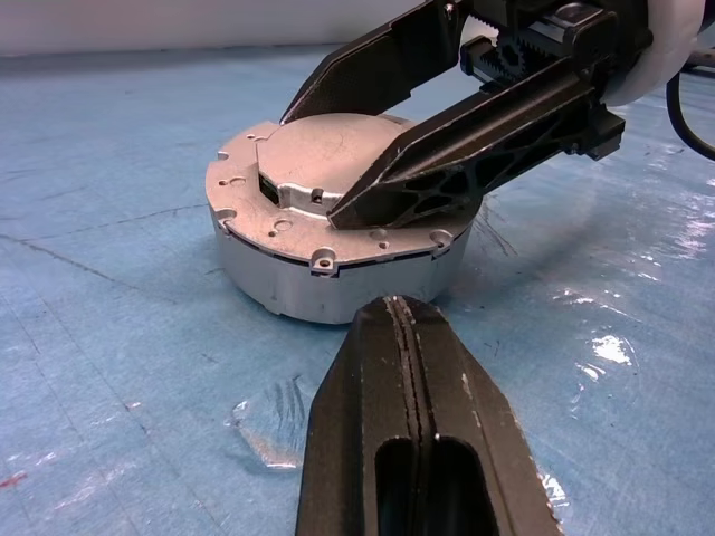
nearer the camera, the blue cover seen at x=273, y=429 or the surface at x=170, y=270 ... the blue cover seen at x=273, y=429
farther object (the surface at x=470, y=386 | the motor housing seen at x=279, y=279) ... the motor housing seen at x=279, y=279
nearest to cam (the surface at x=638, y=54|the surface at x=48, y=188) ... the surface at x=638, y=54
depth order the surface at x=426, y=495 vs the surface at x=70, y=130 - farther ... the surface at x=70, y=130
distance camera to the surface at x=523, y=236 ... 20 cm
